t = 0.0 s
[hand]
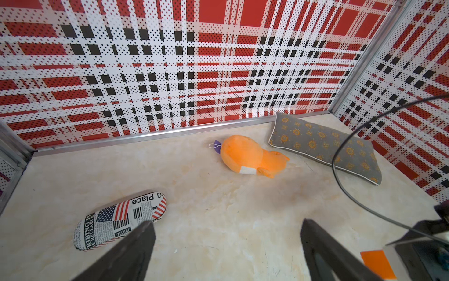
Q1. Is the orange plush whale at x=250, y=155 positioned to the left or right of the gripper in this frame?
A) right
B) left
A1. A

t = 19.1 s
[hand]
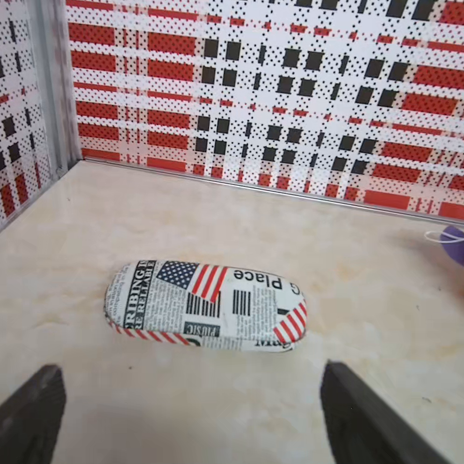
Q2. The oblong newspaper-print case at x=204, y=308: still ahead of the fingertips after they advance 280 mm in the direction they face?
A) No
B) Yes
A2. A

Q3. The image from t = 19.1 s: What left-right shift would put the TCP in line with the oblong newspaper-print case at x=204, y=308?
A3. Right 10 mm

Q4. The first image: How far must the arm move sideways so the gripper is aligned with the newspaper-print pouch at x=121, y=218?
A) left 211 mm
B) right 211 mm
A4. A

